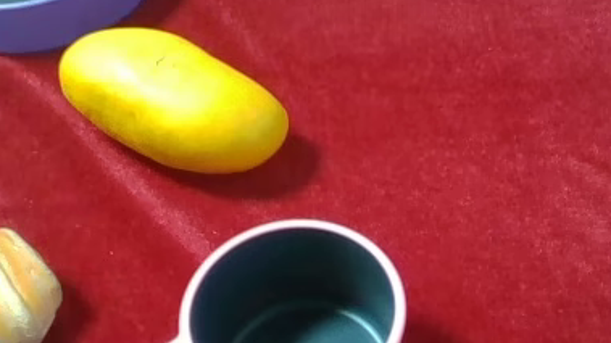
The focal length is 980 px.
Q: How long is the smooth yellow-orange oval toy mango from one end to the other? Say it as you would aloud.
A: One hundred thirteen millimetres
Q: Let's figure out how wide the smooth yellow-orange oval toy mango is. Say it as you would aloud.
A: Sixty millimetres
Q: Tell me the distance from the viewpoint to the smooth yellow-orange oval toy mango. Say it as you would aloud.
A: Four hundred sixty-two millimetres
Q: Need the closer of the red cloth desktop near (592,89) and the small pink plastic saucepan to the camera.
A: The small pink plastic saucepan
